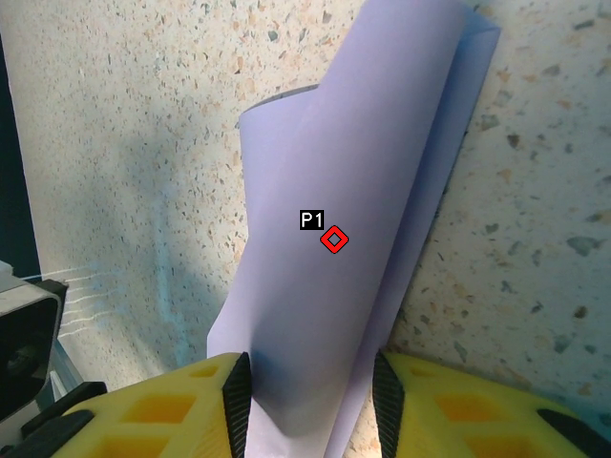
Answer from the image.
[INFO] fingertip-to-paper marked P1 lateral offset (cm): 0.4 right
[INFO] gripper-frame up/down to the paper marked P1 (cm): 3.6 up
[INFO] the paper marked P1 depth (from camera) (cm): 7.9
